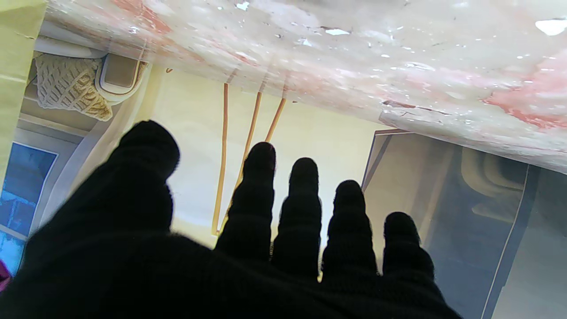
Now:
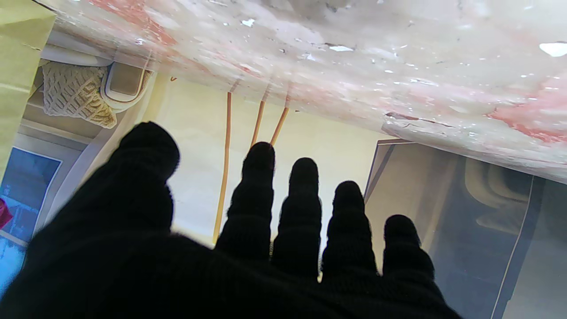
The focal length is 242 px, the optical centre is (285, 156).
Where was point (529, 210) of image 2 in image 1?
[524, 198]
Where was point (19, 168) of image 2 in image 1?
[15, 161]
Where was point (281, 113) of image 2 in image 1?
[279, 104]
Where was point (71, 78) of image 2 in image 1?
[65, 70]
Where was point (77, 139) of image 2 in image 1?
[72, 132]
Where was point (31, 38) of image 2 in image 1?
[22, 26]
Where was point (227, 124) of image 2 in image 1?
[224, 115]
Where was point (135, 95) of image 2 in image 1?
[131, 87]
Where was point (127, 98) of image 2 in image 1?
[123, 90]
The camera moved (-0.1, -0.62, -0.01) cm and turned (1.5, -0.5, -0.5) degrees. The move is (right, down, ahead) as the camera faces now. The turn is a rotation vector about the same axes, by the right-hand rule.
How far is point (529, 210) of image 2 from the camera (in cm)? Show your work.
Same point in image 1: (524, 198)
Lens distortion: small
Without the rotation = (524, 198) rotated by (-1.5, 0.5, 0.5) degrees = (529, 207)
Disparity in y = 207 − 210 = -3 px, too small to triangulate
Depth by eye ≈ 48.7 cm
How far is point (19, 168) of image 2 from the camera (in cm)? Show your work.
Same point in image 1: (15, 161)
Lens distortion: too large to triangulate
Depth by eye ≈ 59.8 cm
